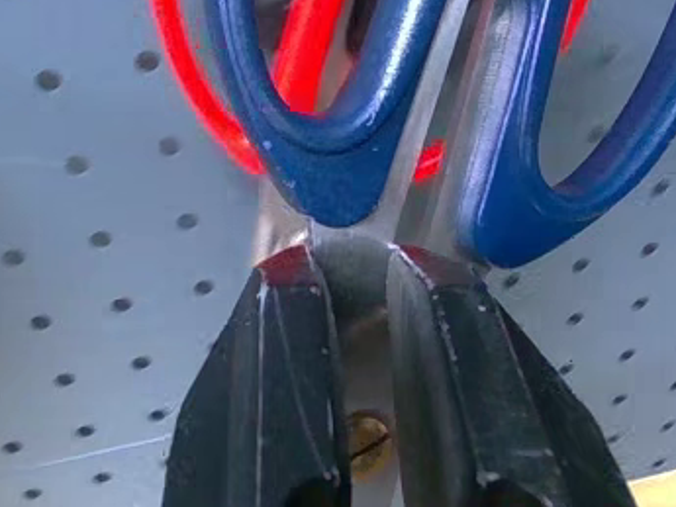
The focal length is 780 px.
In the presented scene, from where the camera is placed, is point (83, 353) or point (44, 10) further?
point (83, 353)

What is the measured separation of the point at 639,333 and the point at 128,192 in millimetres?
201

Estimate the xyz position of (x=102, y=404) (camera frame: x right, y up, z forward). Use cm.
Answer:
(-8.2, -5.2, 26.6)

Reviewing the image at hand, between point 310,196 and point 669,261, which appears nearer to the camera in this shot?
point 310,196

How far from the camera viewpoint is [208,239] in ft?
0.752

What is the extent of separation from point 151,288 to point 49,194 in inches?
1.76

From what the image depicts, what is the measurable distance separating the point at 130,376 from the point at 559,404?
0.209 metres

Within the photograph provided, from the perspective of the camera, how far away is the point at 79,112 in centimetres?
19.6

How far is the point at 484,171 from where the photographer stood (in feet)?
0.339

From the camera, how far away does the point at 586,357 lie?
304 millimetres

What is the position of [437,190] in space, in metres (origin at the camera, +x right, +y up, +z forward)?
(0.013, 0.009, 0.106)

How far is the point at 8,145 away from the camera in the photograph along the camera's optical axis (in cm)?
19.8

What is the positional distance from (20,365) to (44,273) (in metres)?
0.040

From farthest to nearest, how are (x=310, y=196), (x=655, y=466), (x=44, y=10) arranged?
(x=655, y=466) → (x=44, y=10) → (x=310, y=196)

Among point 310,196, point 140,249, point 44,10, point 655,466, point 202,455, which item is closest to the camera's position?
point 202,455

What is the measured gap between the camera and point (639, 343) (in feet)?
1.005

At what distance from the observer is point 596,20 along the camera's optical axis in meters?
0.216

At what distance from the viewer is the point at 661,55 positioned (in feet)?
0.387

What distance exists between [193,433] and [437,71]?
0.057m

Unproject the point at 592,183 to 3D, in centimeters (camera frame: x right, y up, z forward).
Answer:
(3.8, 1.1, 11.7)

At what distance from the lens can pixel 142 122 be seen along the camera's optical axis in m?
0.201

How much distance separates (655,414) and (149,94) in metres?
0.253

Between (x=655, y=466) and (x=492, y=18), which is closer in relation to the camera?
(x=492, y=18)
